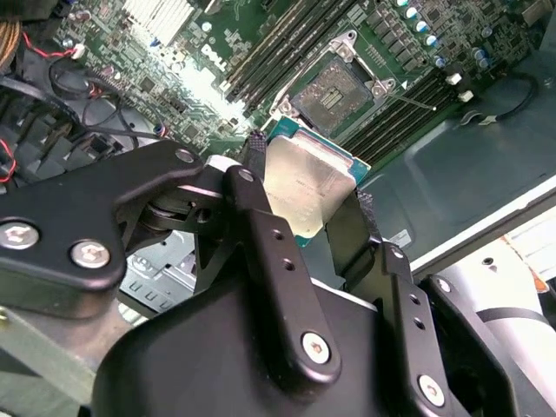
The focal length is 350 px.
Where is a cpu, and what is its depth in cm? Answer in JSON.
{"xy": [304, 187], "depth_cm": 14.8}
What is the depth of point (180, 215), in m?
0.10
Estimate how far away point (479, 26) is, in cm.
28.4
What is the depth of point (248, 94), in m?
0.32
